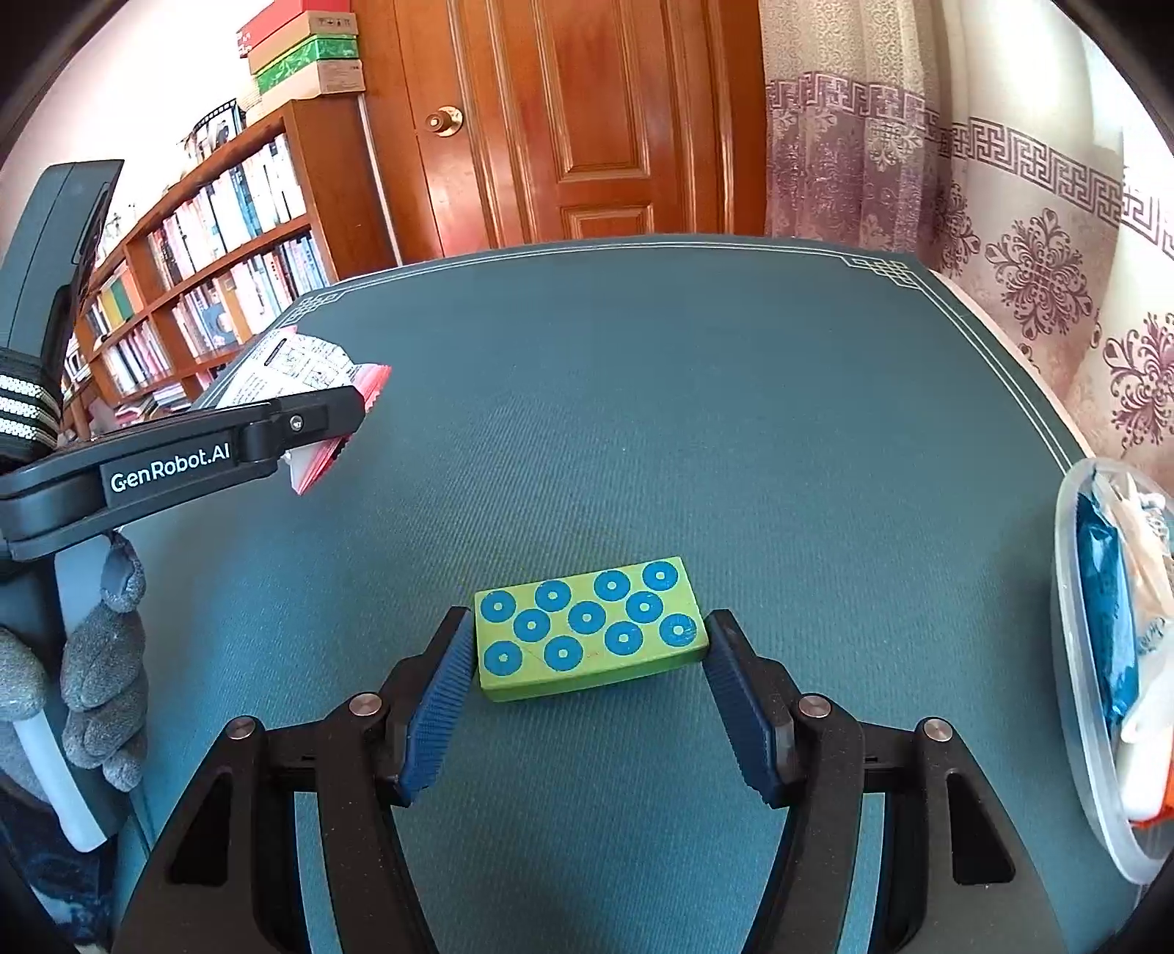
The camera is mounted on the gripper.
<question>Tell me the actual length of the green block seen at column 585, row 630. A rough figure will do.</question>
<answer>59 millimeters</answer>
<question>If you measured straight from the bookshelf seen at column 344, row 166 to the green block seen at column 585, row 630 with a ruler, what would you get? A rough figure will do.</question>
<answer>1042 millimeters</answer>
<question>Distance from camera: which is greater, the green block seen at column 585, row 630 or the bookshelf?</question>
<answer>the bookshelf</answer>
